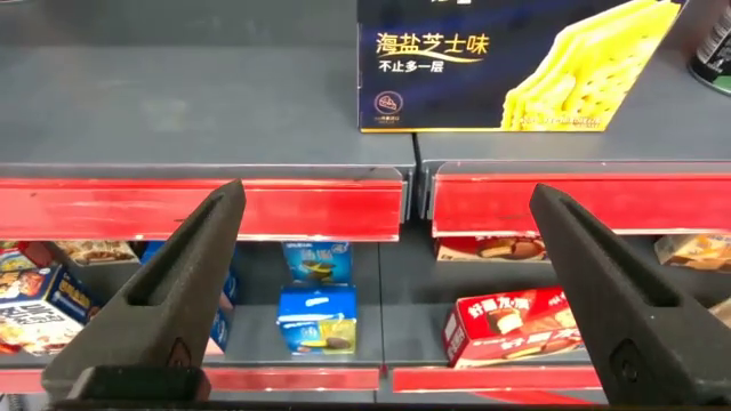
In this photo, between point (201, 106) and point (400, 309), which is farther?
point (400, 309)

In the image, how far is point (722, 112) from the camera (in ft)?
0.853

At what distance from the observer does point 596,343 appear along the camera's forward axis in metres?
0.088

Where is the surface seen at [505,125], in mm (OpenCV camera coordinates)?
(92, -52, 242)

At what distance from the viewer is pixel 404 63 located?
209 mm

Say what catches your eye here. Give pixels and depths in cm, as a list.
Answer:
- dark blue cracker box [514, 63]: 20.7 cm

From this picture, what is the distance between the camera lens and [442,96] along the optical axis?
225 millimetres

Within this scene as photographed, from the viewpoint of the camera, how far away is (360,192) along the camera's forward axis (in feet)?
0.748

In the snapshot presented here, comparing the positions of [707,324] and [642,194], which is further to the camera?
[642,194]

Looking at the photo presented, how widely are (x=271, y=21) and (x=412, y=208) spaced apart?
0.795 ft

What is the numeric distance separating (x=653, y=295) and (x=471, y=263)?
0.612 m

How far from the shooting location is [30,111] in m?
0.263

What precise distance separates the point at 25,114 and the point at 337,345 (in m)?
0.444

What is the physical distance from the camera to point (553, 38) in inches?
7.73

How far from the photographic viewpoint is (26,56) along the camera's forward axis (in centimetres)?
31.2

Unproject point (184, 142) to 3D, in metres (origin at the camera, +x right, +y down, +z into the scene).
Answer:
(-0.118, -0.041, 0.244)

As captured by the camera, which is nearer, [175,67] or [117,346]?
[117,346]

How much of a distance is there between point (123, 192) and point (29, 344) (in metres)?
0.514
